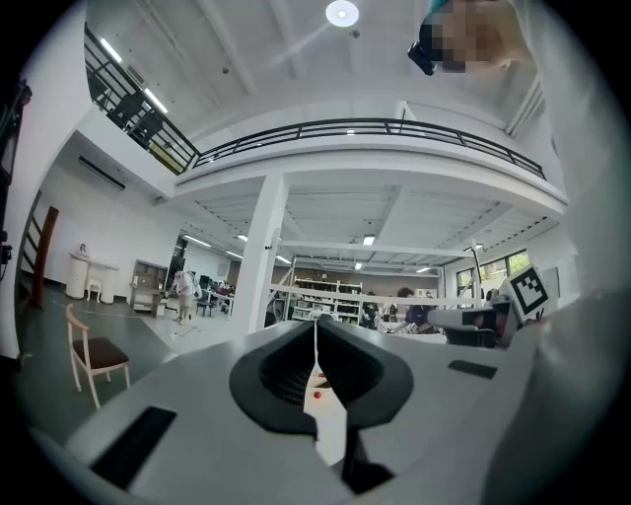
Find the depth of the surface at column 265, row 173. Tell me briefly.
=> It's roughly 162 centimeters from the lens.
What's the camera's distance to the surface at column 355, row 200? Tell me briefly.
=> Close to 232 centimeters.
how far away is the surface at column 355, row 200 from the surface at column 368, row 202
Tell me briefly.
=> 22 centimeters
